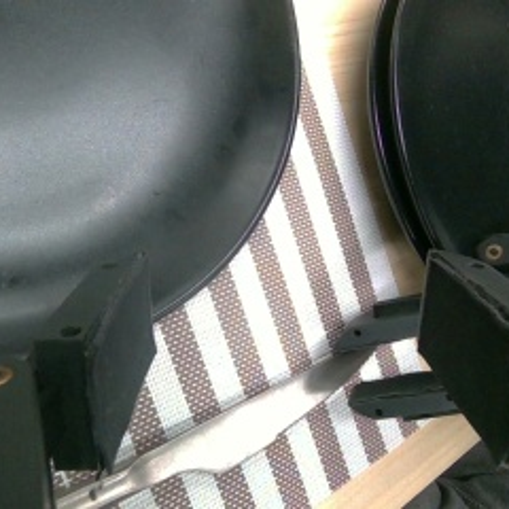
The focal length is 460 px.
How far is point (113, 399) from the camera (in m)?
0.078
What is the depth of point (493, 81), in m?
0.250
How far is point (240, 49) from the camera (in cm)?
17.3
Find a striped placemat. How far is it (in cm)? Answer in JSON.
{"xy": [308, 274], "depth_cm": 20.0}
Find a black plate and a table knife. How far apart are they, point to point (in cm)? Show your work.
Black plate: at (34, 138), depth: about 14.6 cm
Table knife: at (217, 444), depth: about 17.3 cm
Difference across the image: about 12.2 cm
Depth difference = 17.3 - 14.6 = 2.7 cm
Distance = sqrt(difference across the image^2 + depth difference^2) = sqrt(12.2^2 + 2.7^2) = 12.5 cm
